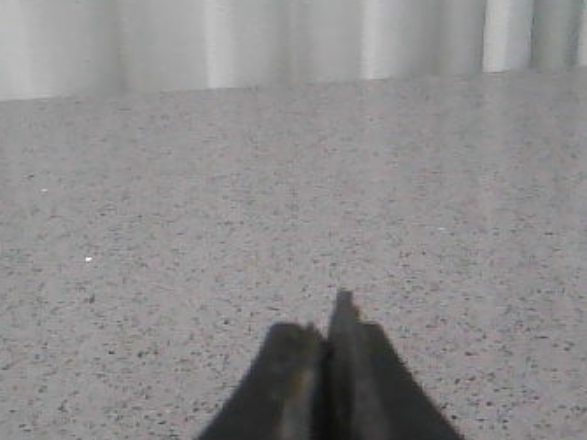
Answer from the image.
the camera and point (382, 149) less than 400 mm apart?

Nope.

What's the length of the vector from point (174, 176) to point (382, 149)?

144 mm.

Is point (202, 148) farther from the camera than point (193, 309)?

Yep.

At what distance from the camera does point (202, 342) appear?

403 mm.

